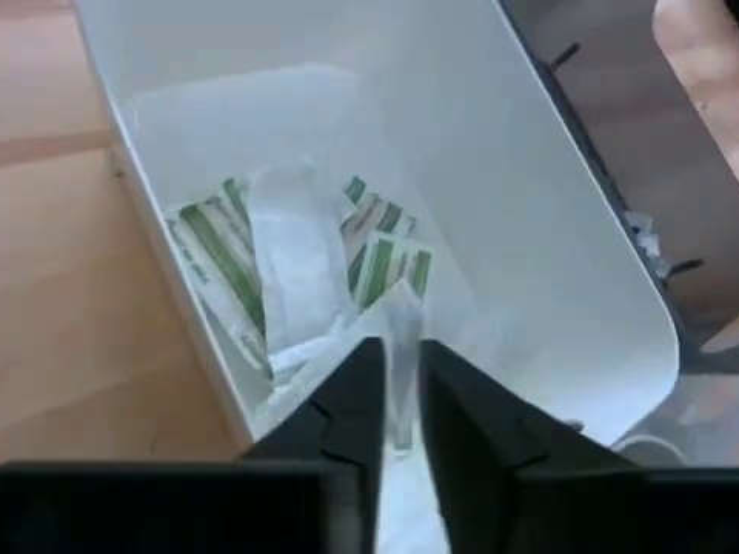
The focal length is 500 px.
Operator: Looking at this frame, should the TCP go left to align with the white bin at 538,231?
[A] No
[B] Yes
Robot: A
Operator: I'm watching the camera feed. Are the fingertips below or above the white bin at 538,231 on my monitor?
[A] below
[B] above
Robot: A
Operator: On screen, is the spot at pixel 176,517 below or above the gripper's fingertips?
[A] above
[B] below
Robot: B
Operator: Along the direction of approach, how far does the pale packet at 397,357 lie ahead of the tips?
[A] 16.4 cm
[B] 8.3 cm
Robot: B
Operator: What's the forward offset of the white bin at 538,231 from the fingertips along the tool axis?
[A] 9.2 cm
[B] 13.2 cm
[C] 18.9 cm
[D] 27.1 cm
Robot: A
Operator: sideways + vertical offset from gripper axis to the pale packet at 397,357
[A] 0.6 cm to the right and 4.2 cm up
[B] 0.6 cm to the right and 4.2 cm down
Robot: B
